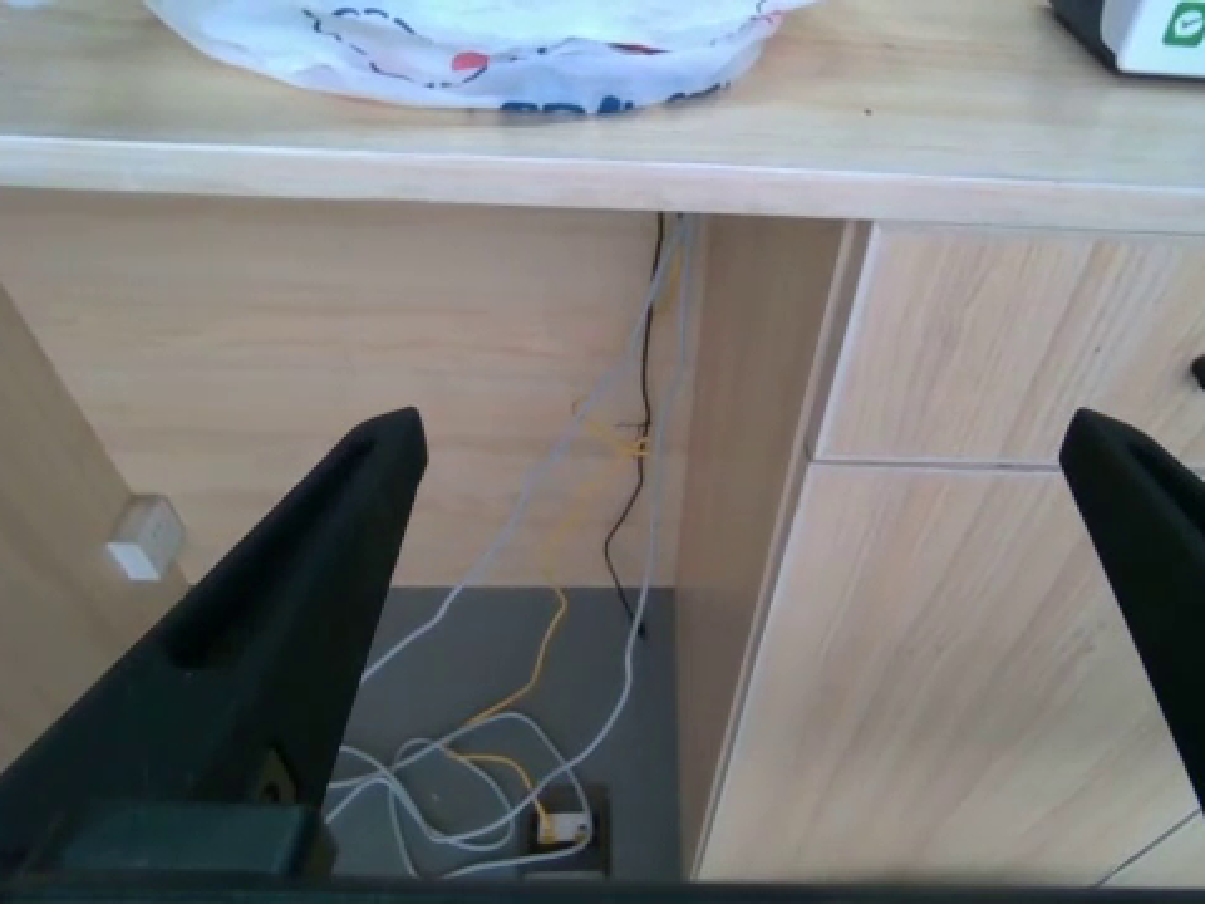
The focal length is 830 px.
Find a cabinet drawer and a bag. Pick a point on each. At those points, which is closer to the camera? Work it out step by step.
Cabinet drawer: pixel (1017, 327), depth ≈ 34.4 cm
Bag: pixel (493, 53), depth ≈ 28.9 cm
Compare the depths: 28.9 < 34.4
Closer to the camera: bag
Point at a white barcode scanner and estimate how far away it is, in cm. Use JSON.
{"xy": [1188, 38], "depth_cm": 34.0}
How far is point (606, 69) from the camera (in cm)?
30.0
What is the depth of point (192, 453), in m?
1.04
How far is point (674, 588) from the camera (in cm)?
123.7
